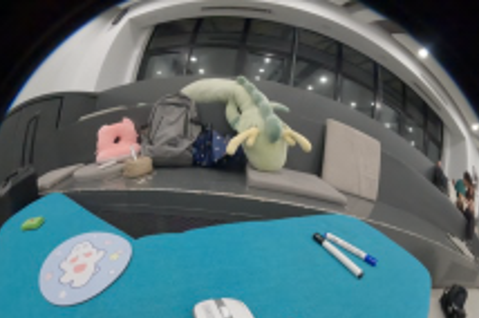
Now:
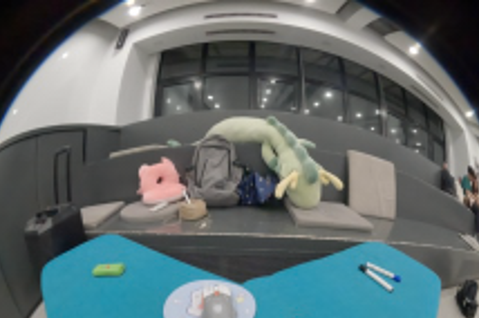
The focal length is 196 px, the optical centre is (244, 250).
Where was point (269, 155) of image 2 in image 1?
[233, 114]
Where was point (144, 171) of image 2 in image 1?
[103, 131]
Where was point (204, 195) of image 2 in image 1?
[154, 153]
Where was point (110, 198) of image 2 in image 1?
[74, 161]
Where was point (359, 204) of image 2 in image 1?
[334, 178]
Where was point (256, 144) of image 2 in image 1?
[221, 103]
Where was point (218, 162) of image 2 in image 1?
[174, 119]
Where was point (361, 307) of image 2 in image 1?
[299, 294]
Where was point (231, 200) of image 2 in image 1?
[183, 159]
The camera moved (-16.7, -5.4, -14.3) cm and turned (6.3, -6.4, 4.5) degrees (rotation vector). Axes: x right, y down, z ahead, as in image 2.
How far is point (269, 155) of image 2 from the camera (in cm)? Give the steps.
Match in image 1: (233, 114)
Lens distortion: too large to triangulate
Depth by eye ≈ 111.2 cm
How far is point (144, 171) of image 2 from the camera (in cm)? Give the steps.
Match in image 1: (103, 131)
Lens distortion: too large to triangulate
Depth by eye ≈ 106.9 cm
